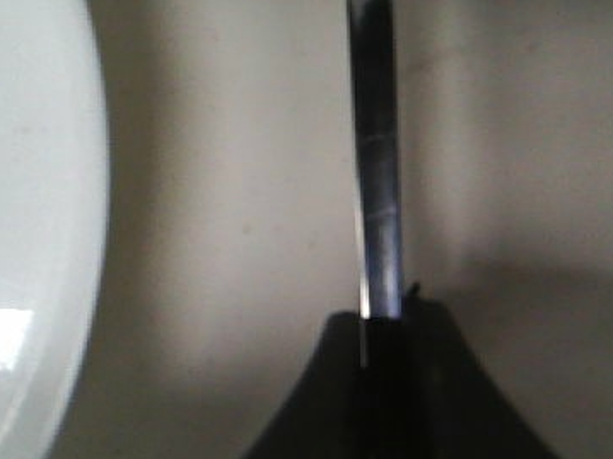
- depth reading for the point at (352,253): 13.3 cm
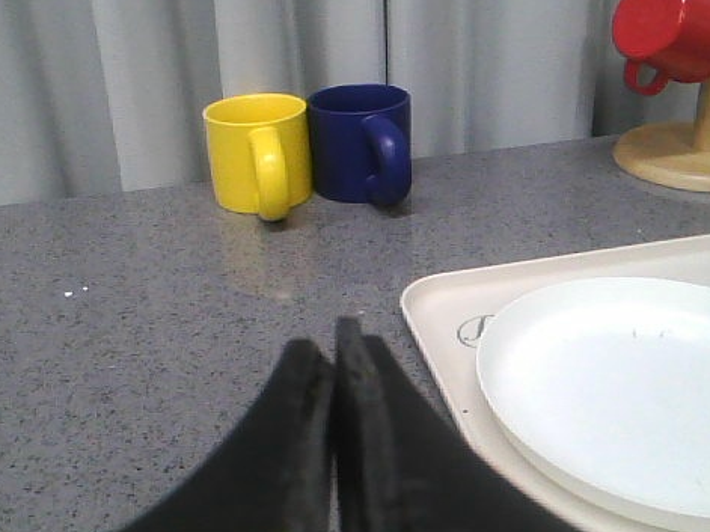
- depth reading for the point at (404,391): 9.5 cm
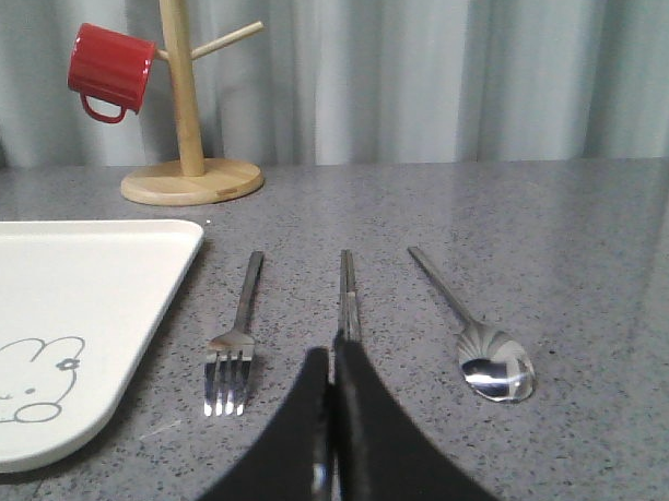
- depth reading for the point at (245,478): 6.9 cm
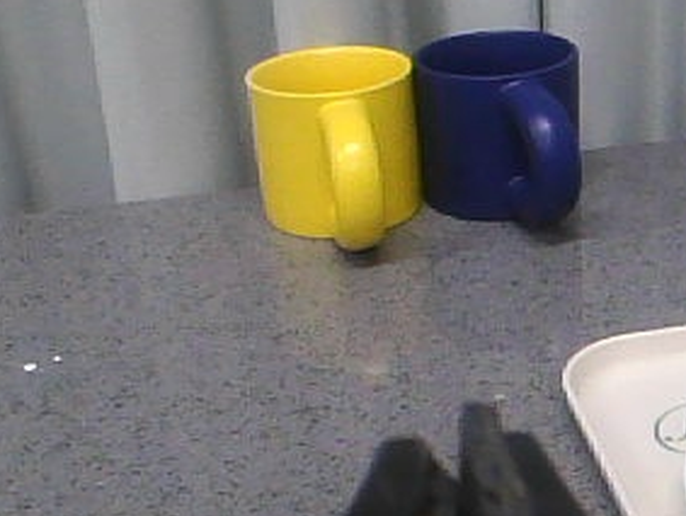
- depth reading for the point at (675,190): 63.8 cm
